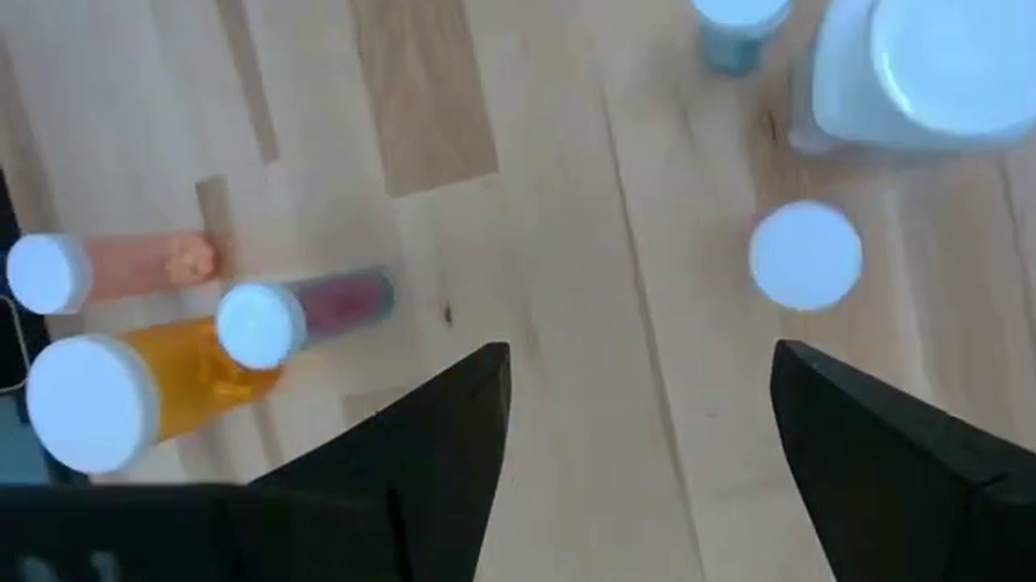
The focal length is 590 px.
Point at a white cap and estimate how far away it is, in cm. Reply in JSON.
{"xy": [807, 244], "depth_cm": 14.2}
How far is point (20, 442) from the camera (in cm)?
27.4
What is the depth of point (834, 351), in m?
0.203
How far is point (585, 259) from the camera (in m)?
0.217
